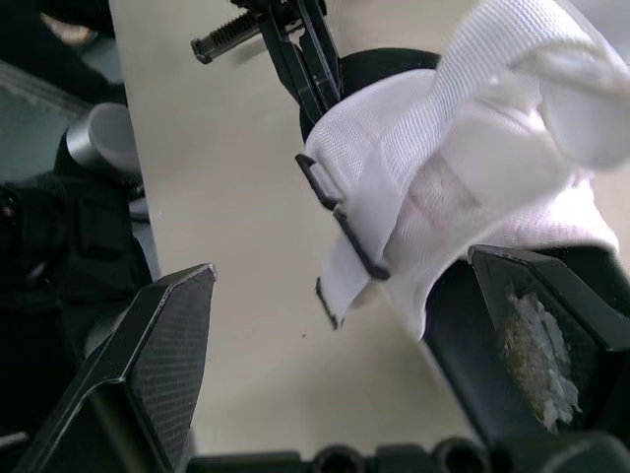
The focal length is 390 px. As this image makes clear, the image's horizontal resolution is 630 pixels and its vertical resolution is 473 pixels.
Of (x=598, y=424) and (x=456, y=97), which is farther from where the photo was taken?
(x=456, y=97)

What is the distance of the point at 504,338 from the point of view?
0.086m

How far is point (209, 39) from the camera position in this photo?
8.35 inches

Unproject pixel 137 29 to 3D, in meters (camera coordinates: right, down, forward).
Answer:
(-0.134, -0.157, 0.277)

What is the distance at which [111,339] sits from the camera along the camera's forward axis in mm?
66

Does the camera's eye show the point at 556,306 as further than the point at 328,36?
No

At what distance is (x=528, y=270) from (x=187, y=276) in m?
0.073

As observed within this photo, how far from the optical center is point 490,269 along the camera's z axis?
0.092 m

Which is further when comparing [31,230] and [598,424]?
[31,230]

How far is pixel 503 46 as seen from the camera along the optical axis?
0.090 m

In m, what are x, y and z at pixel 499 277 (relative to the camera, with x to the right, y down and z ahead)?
(0.042, 0.008, 0.087)

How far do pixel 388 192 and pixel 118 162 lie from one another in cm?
37.4

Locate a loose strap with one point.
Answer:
(346, 246)

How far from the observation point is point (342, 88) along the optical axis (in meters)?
0.192

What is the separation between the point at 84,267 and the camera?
333 millimetres

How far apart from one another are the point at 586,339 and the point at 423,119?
6.5 centimetres

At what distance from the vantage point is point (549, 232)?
120mm

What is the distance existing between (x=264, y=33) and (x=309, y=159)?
0.074 m
